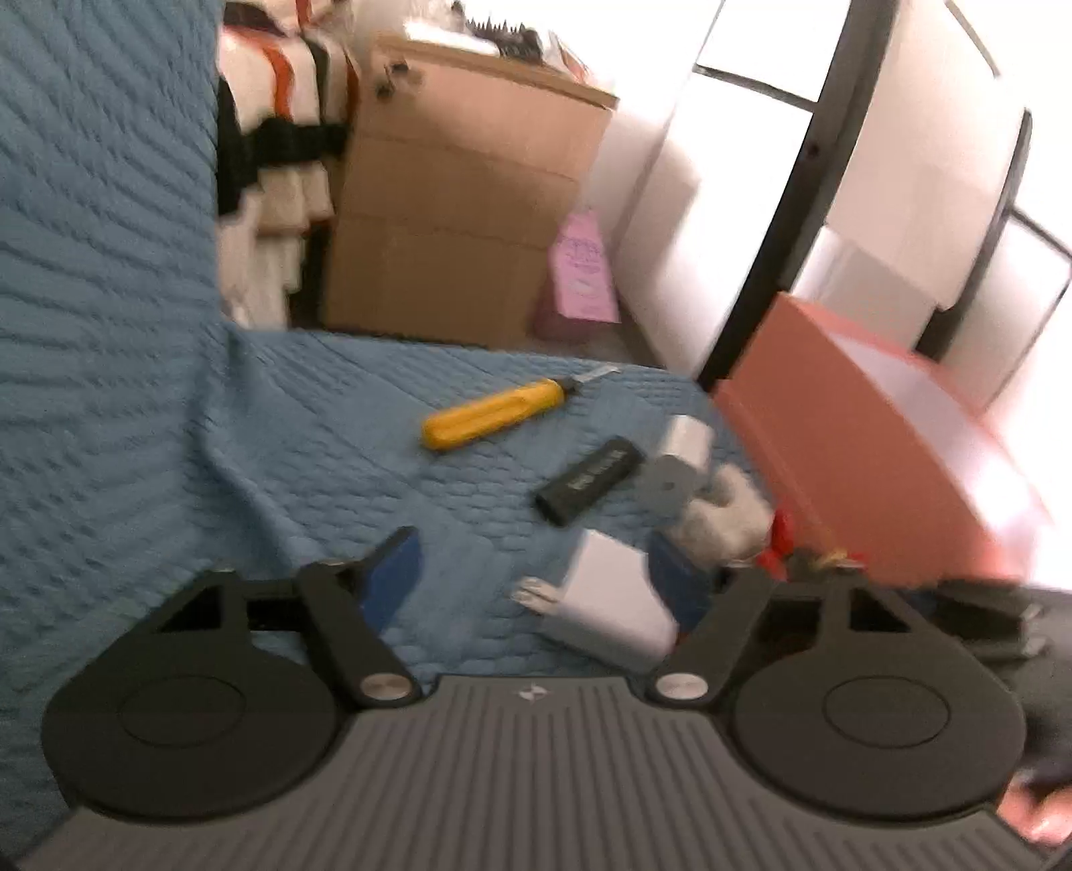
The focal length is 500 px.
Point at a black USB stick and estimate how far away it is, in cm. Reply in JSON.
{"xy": [586, 482], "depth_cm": 27.2}
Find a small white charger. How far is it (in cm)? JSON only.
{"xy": [604, 612], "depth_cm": 19.4}
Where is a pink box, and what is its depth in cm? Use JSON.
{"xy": [578, 301], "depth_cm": 112.8}
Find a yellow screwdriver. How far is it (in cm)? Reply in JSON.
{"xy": [452, 427], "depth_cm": 26.5}
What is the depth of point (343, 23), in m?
0.722
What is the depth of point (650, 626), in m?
0.193
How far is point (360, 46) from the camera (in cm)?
82.9
